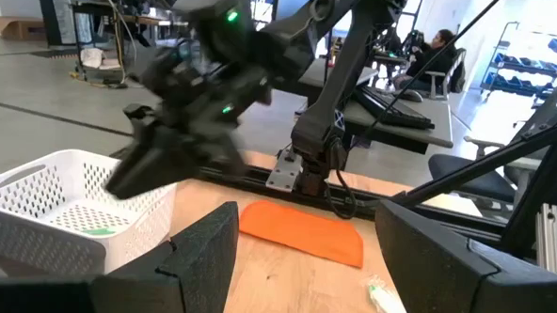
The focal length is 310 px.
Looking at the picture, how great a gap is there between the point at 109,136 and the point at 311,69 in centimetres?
223.6

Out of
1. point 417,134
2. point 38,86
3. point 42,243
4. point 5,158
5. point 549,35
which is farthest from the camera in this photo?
point 549,35

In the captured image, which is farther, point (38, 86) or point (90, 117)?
point (38, 86)

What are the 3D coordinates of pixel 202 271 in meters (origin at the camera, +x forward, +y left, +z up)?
(0.070, 0.018, -0.027)

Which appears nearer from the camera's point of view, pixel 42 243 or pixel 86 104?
pixel 42 243

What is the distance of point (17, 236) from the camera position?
0.325m

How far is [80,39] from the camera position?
4229mm

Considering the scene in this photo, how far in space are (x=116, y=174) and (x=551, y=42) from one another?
579.1cm

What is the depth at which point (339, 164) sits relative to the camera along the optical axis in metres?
0.537

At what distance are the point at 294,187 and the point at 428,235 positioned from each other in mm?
506

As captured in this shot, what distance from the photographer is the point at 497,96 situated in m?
4.592

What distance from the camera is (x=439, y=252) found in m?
0.070

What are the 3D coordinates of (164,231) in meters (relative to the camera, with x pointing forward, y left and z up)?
(0.424, 0.160, -0.105)

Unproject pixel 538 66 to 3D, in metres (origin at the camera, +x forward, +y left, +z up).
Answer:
(4.318, -3.706, 1.287)

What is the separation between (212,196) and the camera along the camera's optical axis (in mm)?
542

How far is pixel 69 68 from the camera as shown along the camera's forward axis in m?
4.390

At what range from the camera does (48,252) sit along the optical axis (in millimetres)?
324

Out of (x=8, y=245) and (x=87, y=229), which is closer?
(x=8, y=245)

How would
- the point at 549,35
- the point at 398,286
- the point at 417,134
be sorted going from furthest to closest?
the point at 549,35 > the point at 417,134 > the point at 398,286

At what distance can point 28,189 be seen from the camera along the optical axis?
39.8 centimetres

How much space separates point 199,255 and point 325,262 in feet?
1.304

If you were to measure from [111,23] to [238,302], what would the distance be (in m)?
4.671

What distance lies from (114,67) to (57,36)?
6.773 ft
